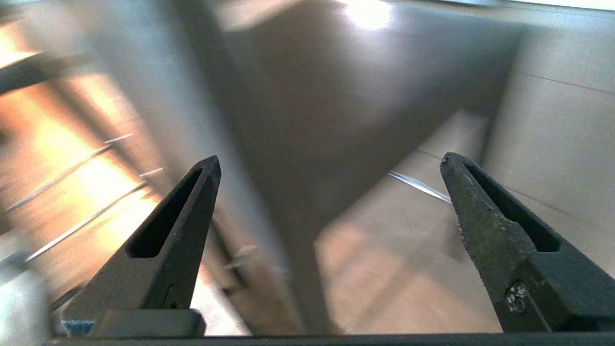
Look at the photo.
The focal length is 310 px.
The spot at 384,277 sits 74.8 centimeters from the camera.
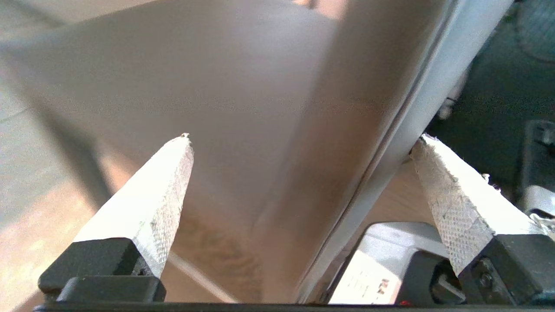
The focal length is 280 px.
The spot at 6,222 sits 74.1 centimeters from the camera.
